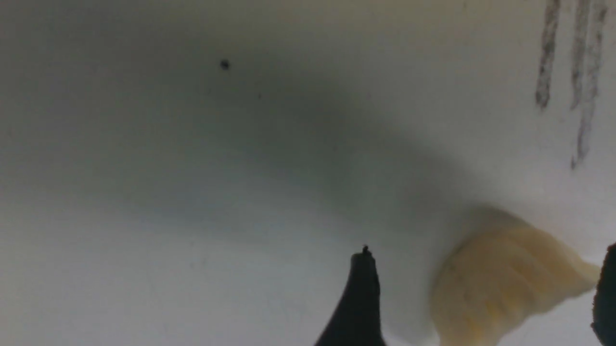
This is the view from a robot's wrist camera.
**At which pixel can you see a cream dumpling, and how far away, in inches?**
x=500, y=283, 5.1 in

